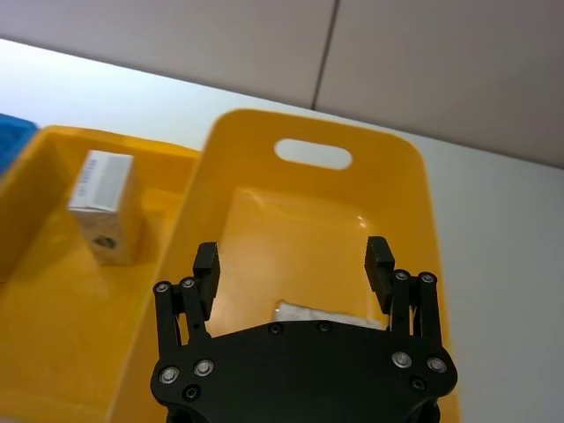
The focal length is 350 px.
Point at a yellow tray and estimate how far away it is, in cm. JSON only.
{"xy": [291, 224], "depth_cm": 40.4}
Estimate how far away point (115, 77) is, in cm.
49.4
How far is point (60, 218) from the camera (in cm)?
36.2
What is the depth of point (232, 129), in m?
0.340
